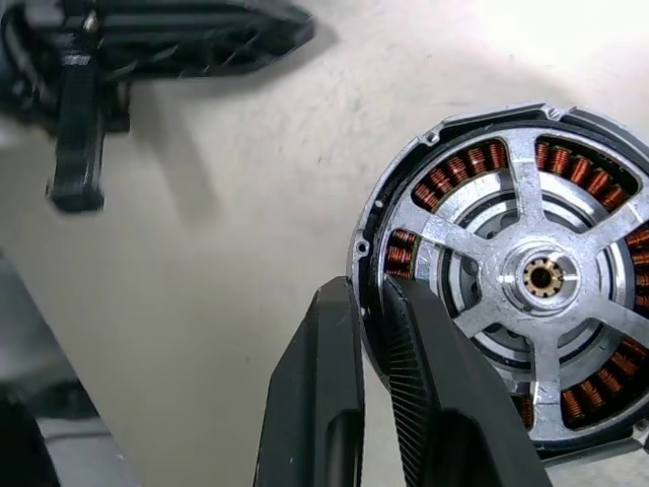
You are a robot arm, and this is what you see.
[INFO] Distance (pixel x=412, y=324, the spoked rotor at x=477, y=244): 3.3 cm
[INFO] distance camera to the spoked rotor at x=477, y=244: 9.5 cm
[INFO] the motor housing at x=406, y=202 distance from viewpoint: 9.9 cm
